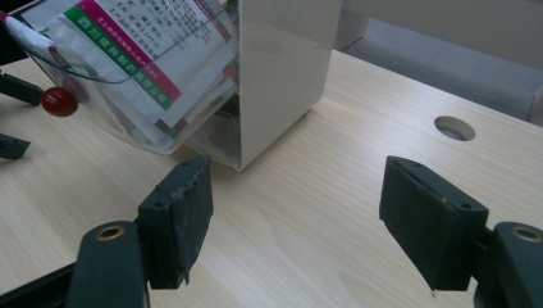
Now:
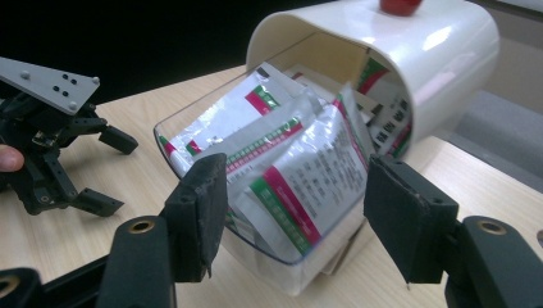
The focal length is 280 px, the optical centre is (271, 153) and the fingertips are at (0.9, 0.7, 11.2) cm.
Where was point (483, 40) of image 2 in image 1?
out of view
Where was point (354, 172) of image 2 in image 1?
[194, 20]
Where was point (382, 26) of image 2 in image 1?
out of view
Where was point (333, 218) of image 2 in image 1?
[182, 66]
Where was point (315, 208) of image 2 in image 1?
[153, 49]
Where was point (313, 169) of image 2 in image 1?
[137, 4]
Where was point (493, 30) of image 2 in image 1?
out of view
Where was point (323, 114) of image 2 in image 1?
out of view
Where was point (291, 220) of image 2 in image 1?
[126, 56]
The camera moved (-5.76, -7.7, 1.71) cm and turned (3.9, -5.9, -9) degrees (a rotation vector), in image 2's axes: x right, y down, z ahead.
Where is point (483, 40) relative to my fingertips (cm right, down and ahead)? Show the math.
In image 1: out of view, so can't triangulate
Depth by eye ≈ 19.1 cm
Right of the camera ≈ 14.7 cm
Down from the camera ≈ -7.8 cm
Offset = (right, down, depth) − fingertips = (14.7, -7.8, 19.1) − (0.9, 0.7, 11.2) = (13.8, -8.5, 7.9) cm
Is that point where the fingertips would close? no
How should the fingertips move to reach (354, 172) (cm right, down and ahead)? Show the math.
In image 1: (194, 20)
Lens distortion: small
Without the rotation = (194, 20) rotated by (-3.9, 5.9, 9) degrees = (245, 37)
Parallax in y = 37 − 172 = -135 px
Pixels from centre = 37 − 153 = -116 px
Depth = (focal length × move down − pixels from centre × move ahead) / parallax = (280 × (-7.7) − (-116) × 1.71) / (-135) = (-2156 − (-198.36)) / (-135) = -1957.64 / (-135) = 14.5 cm
Right of the camera = (x − centre x) × depth / focal length = (354 − 271) × 14.5 / 280 = 4.3 cm
Down from the camera = (y − centre y) × depth / focal length = (172 − 153) × 14.5 / 280 = 1.0 cm
Offset = (right, down, depth) − fingertips = (4.3, 1.0, 14.5) − (0.9, 0.7, 11.2) = (3.4, 0.3, 3.3) cm
Is that point where the fingertips would close? no
